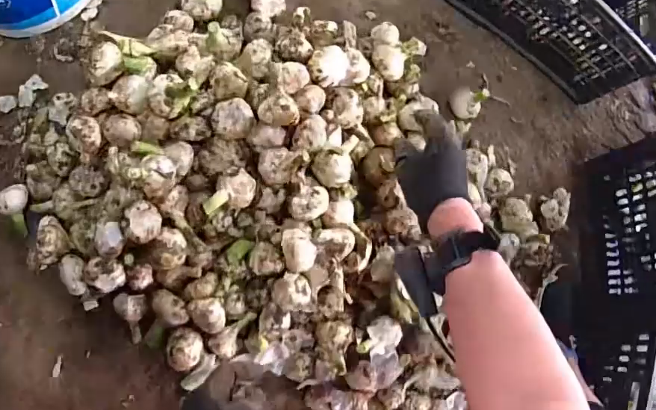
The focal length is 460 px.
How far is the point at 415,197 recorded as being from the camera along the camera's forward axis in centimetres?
45.9

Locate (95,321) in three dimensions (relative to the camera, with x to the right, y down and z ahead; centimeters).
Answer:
(-29.8, 14.5, 52.2)

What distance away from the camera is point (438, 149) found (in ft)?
1.48

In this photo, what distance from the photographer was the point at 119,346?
0.53m

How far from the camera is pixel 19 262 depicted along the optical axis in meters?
0.50

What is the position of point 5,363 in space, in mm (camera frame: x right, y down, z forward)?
(-423, 200, 470)

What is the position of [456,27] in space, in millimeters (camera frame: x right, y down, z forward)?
(230, -321, 759)

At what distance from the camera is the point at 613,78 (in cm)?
75.6

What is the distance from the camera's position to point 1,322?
0.48 meters

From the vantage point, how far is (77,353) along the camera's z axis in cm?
50.7

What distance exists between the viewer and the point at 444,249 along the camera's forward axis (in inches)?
15.78

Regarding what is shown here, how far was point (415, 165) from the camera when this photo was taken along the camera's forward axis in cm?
46.3
